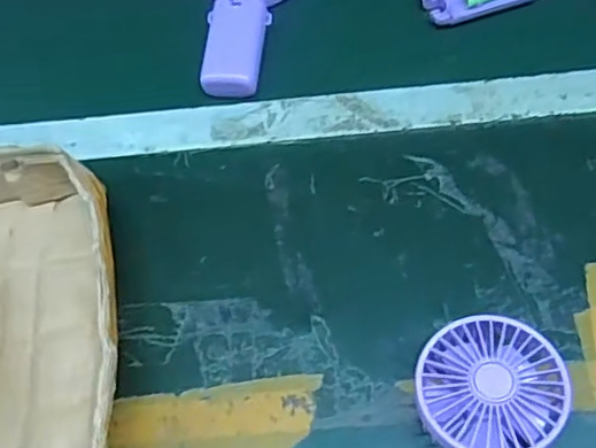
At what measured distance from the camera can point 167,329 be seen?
1.452 feet

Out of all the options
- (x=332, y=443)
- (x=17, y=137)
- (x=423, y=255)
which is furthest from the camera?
(x=17, y=137)

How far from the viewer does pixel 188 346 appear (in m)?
0.435

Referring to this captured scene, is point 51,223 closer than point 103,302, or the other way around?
point 103,302

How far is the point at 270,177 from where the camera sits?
499 mm

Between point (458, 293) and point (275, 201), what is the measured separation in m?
0.151

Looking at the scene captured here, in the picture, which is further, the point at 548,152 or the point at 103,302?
the point at 548,152

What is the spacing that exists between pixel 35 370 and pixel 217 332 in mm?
119

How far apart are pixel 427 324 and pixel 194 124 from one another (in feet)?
0.810

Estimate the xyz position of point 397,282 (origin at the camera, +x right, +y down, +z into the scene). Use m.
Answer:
(0.070, 0.042, 0.446)

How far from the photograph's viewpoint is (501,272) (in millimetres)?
442

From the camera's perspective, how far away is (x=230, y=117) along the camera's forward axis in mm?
530

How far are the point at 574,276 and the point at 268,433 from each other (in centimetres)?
23.5

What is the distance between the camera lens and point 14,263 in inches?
18.58

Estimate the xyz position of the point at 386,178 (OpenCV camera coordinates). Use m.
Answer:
(0.068, -0.032, 0.489)

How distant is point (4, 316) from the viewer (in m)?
0.451

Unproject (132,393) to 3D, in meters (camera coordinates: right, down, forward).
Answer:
(-0.107, 0.112, 0.420)

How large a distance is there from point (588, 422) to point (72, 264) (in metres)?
0.358

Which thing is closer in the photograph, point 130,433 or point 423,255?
point 130,433

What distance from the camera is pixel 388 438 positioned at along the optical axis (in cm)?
39.0

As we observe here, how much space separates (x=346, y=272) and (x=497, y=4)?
0.955 feet

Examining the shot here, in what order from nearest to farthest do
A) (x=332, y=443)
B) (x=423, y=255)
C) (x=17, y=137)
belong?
(x=332, y=443), (x=423, y=255), (x=17, y=137)

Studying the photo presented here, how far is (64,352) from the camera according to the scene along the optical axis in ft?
1.400
